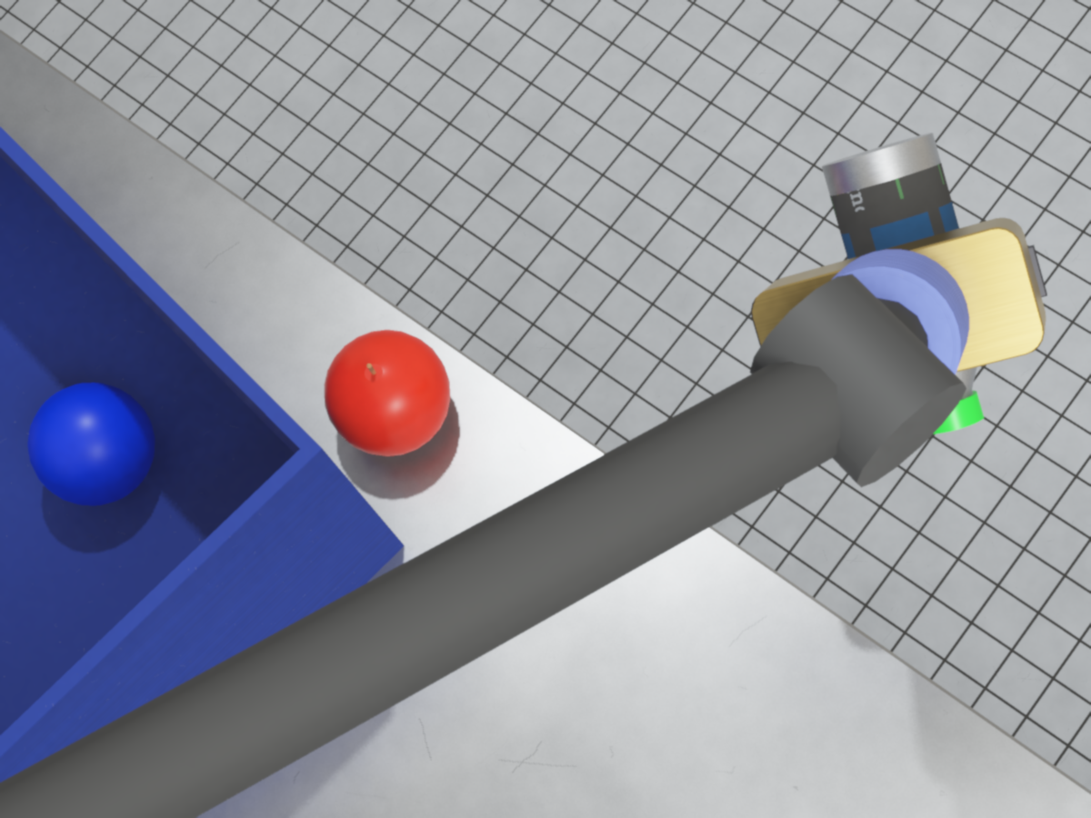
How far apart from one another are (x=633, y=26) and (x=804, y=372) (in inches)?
54.38

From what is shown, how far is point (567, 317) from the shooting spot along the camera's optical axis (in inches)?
71.98

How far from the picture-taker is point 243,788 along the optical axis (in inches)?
22.20

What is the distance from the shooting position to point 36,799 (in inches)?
21.34

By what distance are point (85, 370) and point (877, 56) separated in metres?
1.126

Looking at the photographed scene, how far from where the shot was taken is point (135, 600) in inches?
37.56

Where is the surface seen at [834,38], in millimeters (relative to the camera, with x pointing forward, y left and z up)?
(1892, -311, 399)

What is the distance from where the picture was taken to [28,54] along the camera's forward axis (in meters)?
1.086

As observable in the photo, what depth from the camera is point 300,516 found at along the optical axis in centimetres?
82.0

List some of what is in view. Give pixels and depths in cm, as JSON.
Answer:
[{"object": "ball", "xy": [91, 443], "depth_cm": 92.0}]

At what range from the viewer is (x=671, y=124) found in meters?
1.885

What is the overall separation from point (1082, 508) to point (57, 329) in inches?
41.37

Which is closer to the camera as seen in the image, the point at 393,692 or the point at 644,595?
the point at 393,692

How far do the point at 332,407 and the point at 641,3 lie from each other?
1.132 meters

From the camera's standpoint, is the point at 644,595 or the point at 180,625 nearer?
the point at 180,625

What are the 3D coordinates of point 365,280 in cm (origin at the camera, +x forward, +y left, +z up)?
(187.6, 19.2, 13.7)

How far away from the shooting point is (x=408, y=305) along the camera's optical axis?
1859mm
